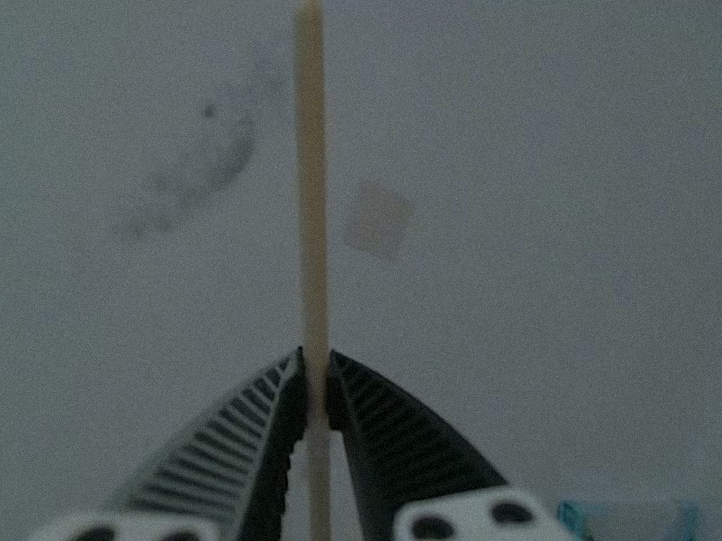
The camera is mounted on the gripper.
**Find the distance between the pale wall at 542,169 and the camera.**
It's about 41.6 centimetres away.

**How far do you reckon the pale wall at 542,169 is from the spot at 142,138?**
It comes to 30.1 centimetres.

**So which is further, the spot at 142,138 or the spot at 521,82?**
That would be the spot at 521,82.

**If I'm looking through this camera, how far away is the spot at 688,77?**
Maybe 41.3 centimetres.

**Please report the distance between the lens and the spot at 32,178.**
Roughly 32.0 centimetres from the viewpoint.

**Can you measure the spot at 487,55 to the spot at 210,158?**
The distance is about 21.5 centimetres.

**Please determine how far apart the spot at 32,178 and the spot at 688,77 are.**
Somewhere around 48.9 centimetres.

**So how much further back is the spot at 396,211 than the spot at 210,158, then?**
The spot at 396,211 sits 6.0 centimetres further back.

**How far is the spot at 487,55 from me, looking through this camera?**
Approximately 38.0 centimetres.

